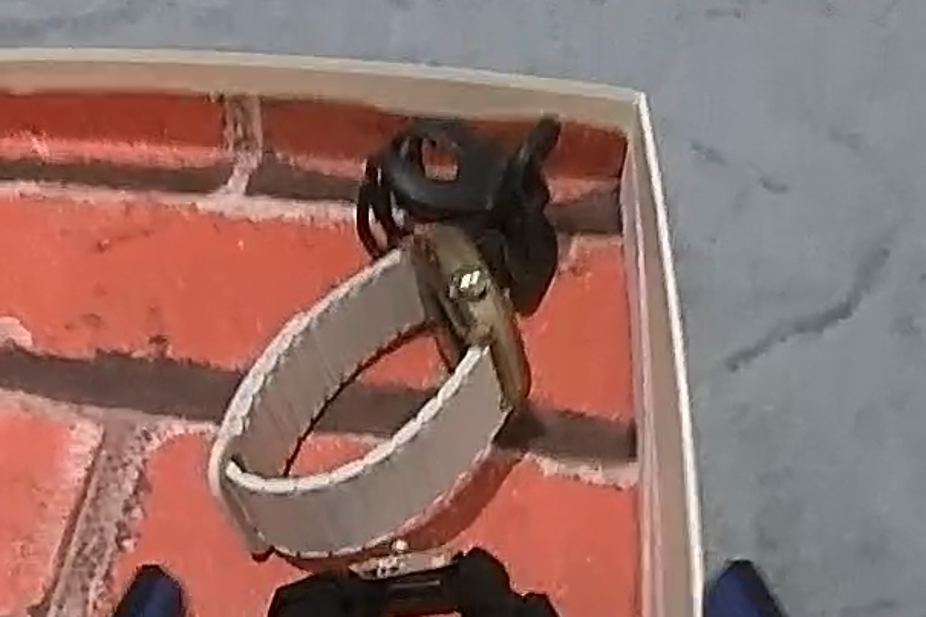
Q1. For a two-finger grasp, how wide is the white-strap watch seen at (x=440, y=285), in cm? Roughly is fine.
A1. Approx. 7 cm.

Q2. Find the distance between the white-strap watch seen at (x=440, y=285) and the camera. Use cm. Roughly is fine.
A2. Approx. 20 cm.

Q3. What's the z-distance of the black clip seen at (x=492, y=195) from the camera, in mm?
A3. Approx. 230 mm.

